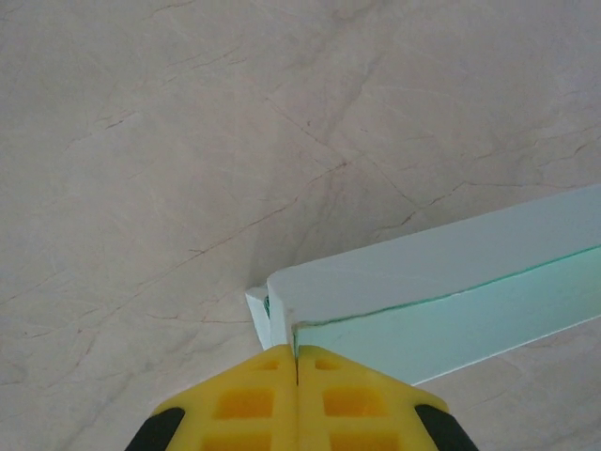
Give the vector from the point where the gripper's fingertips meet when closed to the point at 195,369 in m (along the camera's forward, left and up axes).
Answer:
(0.118, 0.058, -0.047)

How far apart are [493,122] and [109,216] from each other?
24.0 cm

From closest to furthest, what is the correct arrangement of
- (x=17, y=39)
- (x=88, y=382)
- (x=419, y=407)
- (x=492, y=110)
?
(x=419, y=407), (x=17, y=39), (x=88, y=382), (x=492, y=110)

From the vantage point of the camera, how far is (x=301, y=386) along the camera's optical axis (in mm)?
69

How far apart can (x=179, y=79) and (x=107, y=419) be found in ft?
0.622

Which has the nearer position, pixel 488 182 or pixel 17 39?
pixel 17 39

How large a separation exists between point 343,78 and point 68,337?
0.208 metres

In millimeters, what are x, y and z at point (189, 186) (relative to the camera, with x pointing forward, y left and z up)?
(200, 57, 22)

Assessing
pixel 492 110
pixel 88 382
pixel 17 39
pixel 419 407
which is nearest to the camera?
pixel 419 407

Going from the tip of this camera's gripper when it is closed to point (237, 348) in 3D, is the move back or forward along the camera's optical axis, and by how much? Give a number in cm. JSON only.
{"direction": "forward", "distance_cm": 12.2}

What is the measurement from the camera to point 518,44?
0.237m

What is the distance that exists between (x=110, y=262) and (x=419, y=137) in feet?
0.632

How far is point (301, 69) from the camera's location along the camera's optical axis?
0.679 ft

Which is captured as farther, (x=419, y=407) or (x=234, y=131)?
(x=234, y=131)

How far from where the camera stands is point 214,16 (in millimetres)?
194

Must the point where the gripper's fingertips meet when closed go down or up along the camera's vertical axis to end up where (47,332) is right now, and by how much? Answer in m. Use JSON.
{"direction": "down", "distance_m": 0.020}

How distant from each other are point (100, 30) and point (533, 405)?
0.368 meters

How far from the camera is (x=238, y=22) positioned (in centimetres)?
19.7

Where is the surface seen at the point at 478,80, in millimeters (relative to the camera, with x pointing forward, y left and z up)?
(233, -117, 93)

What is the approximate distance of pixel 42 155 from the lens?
182mm

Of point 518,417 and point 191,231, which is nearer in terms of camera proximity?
point 191,231

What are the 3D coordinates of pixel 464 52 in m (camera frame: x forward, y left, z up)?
(0.229, -0.106, 0.109)

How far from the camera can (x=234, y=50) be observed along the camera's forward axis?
0.198 m

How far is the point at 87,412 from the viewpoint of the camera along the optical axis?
0.199 meters

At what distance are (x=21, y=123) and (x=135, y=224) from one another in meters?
0.072

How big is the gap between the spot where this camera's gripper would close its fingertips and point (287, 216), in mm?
128

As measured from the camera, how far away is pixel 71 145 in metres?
0.185
